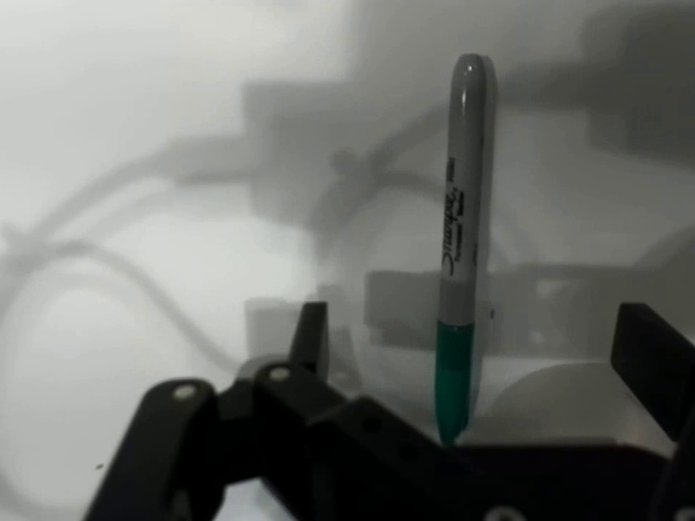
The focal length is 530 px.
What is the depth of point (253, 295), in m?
0.194
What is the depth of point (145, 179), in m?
0.178
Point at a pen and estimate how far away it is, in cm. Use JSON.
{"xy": [463, 181], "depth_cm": 18.1}
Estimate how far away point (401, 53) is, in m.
0.169
